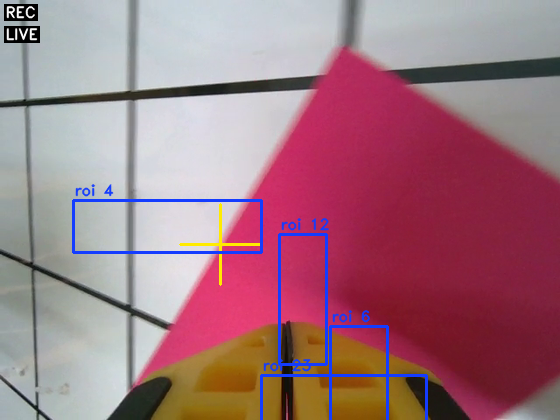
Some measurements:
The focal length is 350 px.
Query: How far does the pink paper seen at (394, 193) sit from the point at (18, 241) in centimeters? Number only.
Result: 24.2
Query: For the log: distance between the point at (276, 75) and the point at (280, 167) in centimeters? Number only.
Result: 3.0
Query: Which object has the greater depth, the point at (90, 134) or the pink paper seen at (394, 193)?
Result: point at (90, 134)
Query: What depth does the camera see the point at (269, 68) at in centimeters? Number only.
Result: 11.4
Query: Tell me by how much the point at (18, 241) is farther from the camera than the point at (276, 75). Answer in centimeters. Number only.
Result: 11.2
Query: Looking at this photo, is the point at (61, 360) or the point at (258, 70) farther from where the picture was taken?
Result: point at (61, 360)
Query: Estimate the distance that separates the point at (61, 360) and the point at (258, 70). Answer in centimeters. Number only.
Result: 20.8
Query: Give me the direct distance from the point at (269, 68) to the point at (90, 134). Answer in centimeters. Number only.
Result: 10.7
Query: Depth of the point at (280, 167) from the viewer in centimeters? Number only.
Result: 11.4
